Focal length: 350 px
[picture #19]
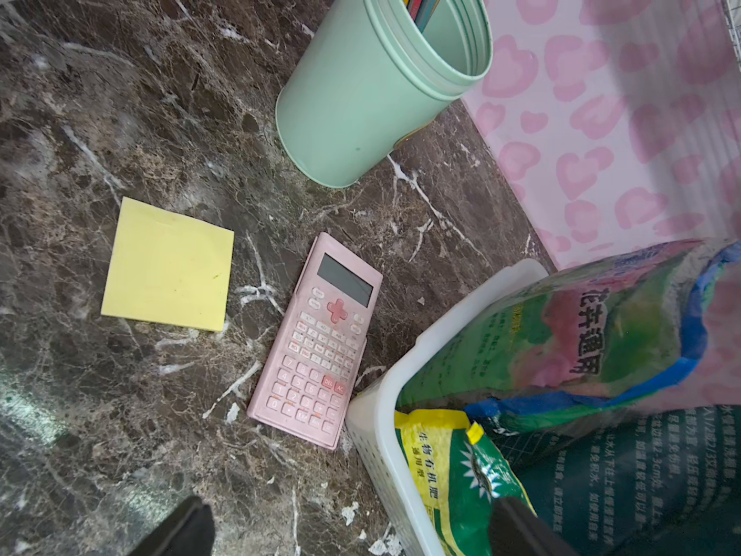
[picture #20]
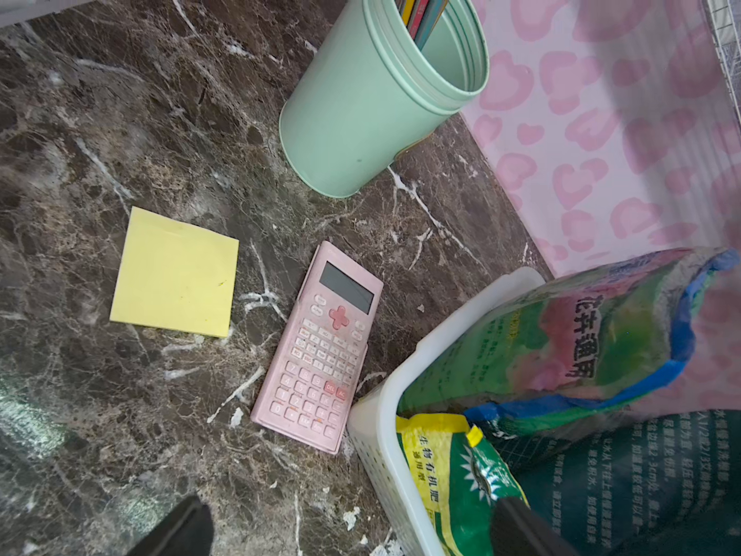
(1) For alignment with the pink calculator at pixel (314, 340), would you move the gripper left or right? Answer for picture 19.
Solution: Left.
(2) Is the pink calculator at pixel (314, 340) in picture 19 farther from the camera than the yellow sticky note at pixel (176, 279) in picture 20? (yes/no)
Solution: Yes.
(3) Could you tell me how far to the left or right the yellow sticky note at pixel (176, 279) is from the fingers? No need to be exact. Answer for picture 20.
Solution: Left: 13 cm.
